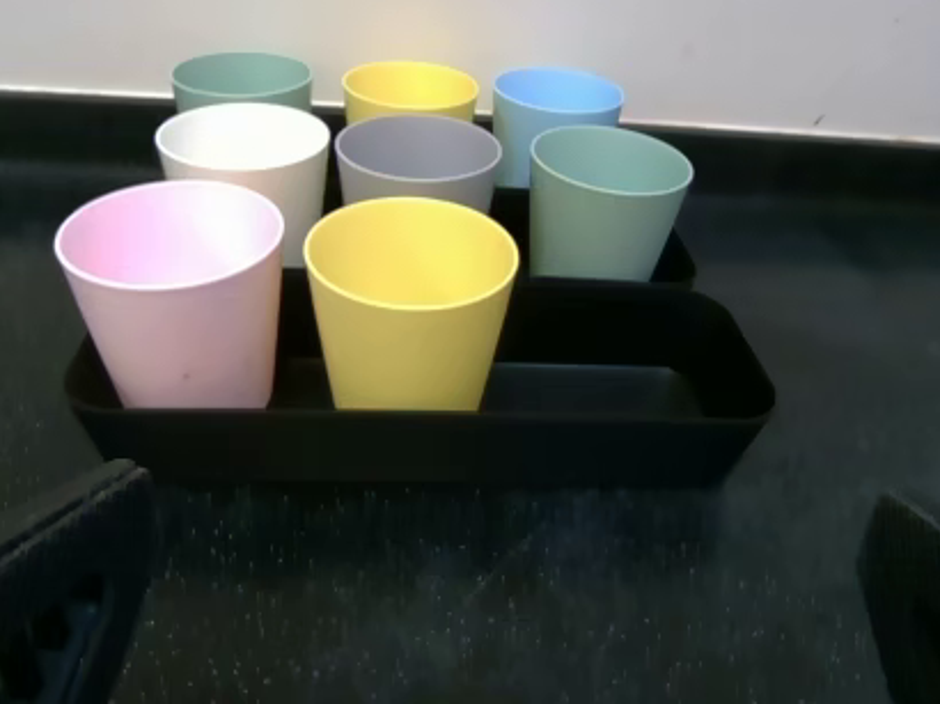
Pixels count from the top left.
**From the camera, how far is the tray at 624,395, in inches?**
13.1 inches.

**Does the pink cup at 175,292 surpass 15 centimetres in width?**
No.

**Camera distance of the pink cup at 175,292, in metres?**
0.228 metres.

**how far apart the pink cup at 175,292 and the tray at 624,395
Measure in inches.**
7.7 inches.

